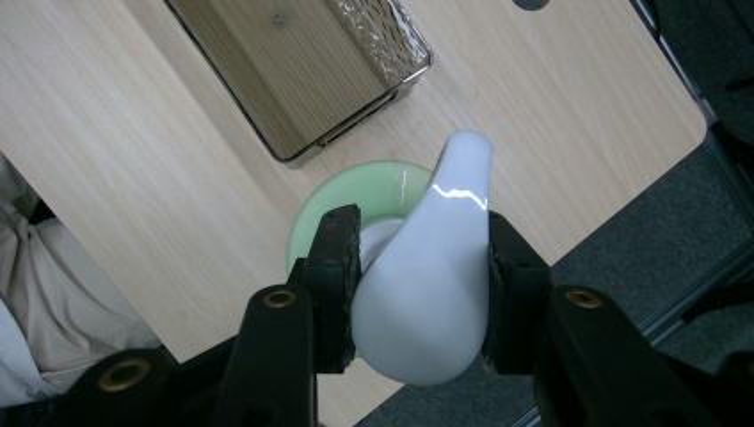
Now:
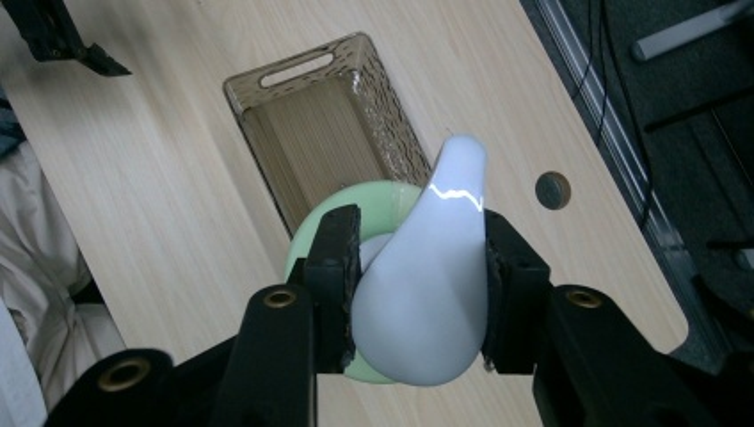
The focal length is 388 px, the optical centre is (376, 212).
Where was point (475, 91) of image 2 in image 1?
out of view
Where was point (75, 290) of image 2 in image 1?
[26, 209]
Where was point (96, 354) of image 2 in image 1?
[57, 260]
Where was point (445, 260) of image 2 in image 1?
moved
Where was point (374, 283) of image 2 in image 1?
moved
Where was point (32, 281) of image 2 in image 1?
out of view
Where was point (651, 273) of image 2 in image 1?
[659, 68]
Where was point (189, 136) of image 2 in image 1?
out of view
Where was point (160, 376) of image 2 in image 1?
on the gripper
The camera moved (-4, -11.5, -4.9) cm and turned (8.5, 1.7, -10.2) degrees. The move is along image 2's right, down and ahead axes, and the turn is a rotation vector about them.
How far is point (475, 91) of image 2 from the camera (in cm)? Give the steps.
Same point in image 1: out of view, so can't triangulate
Depth by eye ≈ 48.5 cm
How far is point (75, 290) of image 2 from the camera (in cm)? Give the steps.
Same point in image 1: (26, 209)
Lens distortion: small
With the camera's turn undone = (26, 209) rotated by (-8.5, -1.7, 10.2) degrees = (6, 202)
Disparity in y = 202 - 290 = -88 px
Pixels from centre = 202 - 212 = -10 px
Depth = (focal length × move down - pixels from centre × move ahead) / disparity = (388 × (-11.5) - (-10) × (-4.9)) / (-88) = (-4462 - 49) / (-88) = -4511 / (-88) = 51.3 cm
